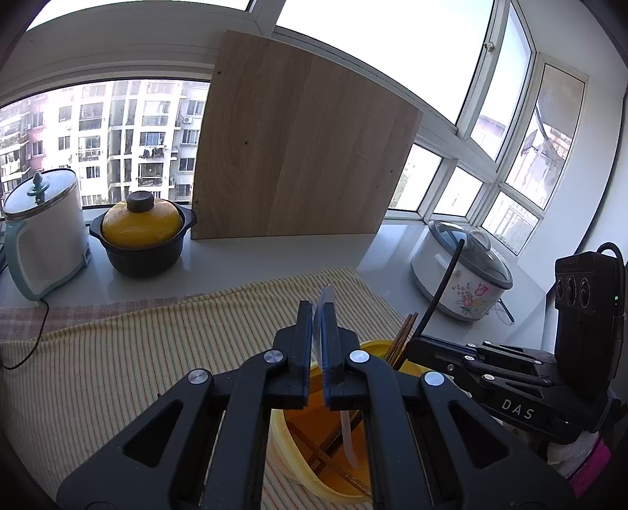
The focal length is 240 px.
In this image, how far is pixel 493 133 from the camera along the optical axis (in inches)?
38.46

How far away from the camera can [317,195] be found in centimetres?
55.2

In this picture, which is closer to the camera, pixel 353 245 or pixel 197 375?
pixel 197 375

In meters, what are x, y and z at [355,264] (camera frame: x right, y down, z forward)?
(0.095, 0.036, 0.565)

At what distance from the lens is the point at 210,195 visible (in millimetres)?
421

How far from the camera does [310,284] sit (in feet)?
1.453

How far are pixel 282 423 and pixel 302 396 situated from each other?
0.284 ft

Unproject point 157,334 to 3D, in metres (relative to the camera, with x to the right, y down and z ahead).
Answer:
(-0.212, 0.115, 0.260)

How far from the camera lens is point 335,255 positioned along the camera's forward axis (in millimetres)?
569

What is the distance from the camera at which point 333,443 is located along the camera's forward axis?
6.44 inches

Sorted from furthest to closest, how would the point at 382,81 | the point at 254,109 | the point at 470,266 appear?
the point at 382,81 > the point at 470,266 > the point at 254,109

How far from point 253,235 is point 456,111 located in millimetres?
940

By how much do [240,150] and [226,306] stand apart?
272mm

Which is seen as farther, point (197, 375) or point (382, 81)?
point (382, 81)

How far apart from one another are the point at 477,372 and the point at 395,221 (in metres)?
0.843

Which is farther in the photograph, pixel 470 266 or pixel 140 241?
pixel 470 266

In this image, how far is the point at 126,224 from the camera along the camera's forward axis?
0.281 meters

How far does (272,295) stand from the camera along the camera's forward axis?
15.43 inches

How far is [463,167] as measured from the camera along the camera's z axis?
3.184 ft

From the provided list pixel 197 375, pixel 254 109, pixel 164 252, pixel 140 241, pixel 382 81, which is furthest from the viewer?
pixel 382 81

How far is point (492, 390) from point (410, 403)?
6.7 centimetres

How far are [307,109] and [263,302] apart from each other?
0.364 m

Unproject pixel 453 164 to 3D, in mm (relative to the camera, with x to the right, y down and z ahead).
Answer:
(587, -358, 861)
